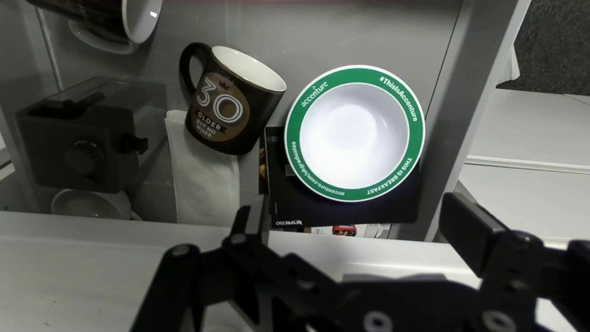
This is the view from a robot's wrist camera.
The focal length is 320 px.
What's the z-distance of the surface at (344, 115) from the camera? 40 cm from the camera.
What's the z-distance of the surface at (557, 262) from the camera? 11 cm from the camera.
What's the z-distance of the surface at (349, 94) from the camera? 38 cm from the camera.
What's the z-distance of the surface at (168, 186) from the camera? 48 cm from the camera.
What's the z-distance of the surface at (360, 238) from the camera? 31 cm from the camera.
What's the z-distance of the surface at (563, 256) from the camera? 11 cm from the camera.
